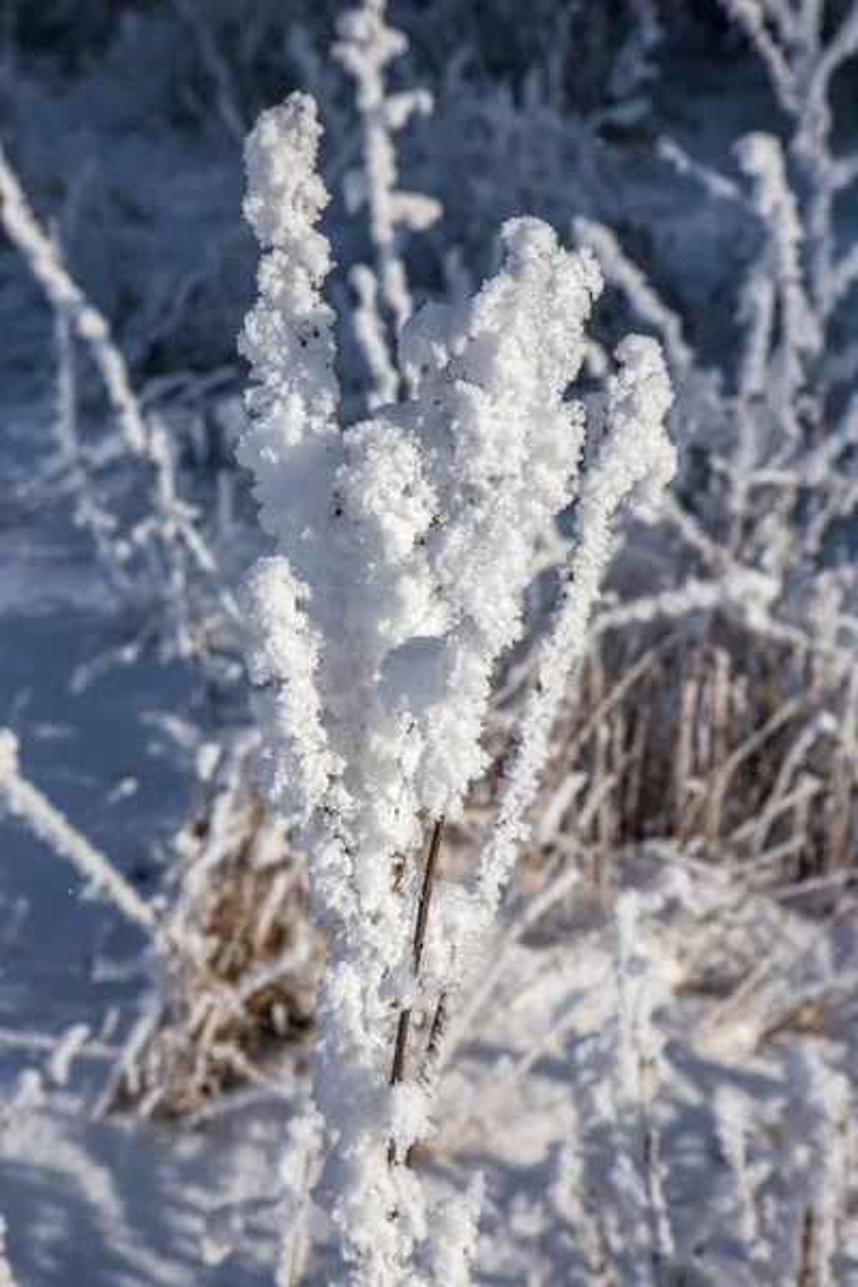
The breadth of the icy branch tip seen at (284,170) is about 2.6 cm.
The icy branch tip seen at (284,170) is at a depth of 60.1 cm.
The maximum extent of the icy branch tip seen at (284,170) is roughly 5.1 cm.
